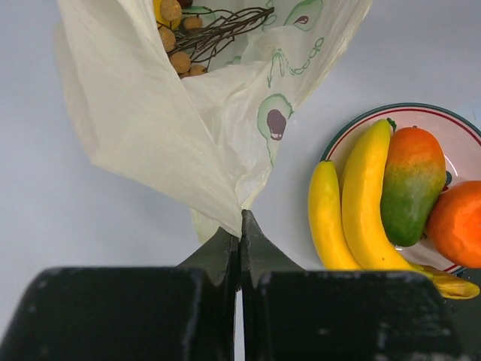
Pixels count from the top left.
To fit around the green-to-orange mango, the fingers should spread 54 millimetres.
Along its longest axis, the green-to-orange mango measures 117 millimetres.
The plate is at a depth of 313 millimetres.
